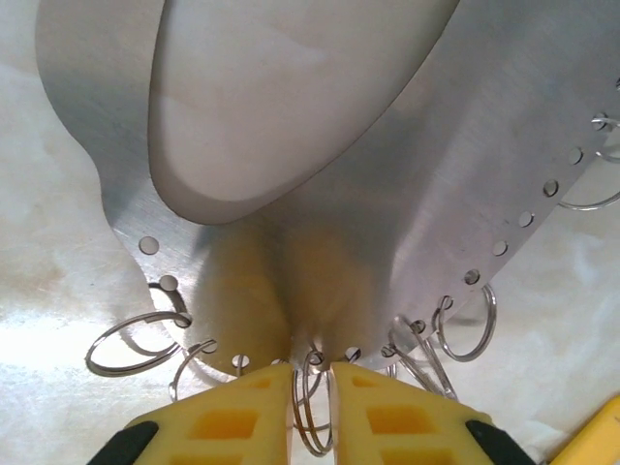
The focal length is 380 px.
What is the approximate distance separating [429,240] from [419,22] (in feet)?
0.164

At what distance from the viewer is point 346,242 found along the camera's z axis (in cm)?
9.0

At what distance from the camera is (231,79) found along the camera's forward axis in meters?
0.081

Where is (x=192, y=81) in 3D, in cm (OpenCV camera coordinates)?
(-2.5, -3.3, 8.0)

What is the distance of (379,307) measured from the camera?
0.318 ft

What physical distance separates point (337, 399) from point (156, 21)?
0.271 ft

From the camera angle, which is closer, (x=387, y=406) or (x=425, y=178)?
(x=387, y=406)

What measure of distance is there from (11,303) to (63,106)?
4.8 cm

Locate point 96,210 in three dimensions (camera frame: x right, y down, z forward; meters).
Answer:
(-0.048, -0.006, 0.085)

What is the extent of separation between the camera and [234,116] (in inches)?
3.30

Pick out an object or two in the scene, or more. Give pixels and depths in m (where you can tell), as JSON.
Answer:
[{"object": "flat metal plate", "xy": [465, 145], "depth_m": 0.090}, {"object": "thin wire keyring", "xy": [312, 412]}]

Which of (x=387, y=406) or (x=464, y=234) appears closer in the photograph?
(x=387, y=406)

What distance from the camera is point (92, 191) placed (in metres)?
0.084

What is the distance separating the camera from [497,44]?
3.42 inches

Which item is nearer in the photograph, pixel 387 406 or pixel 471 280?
pixel 387 406

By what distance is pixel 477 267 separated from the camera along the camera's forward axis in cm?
9.8

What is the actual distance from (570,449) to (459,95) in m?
0.129

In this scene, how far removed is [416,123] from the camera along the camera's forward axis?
0.288 feet
